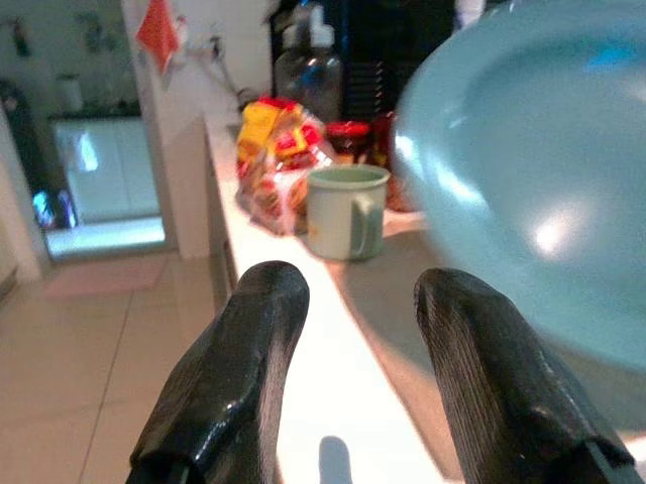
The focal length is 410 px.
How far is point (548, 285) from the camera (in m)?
0.175
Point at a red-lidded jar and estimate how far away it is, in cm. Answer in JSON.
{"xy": [345, 139], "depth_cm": 52.4}
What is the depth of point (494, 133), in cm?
21.8
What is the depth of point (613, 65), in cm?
21.9
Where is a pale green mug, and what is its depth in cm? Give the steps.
Pixel: (345, 211)
Endpoints: (307, 212), (384, 212)
Size in the image = 384 - 307 = 77 px
Physical size ~ 7.3 cm
Depth = focal length * physical size / size in the image = 410 * 7.3 / 77 = 38.9 cm
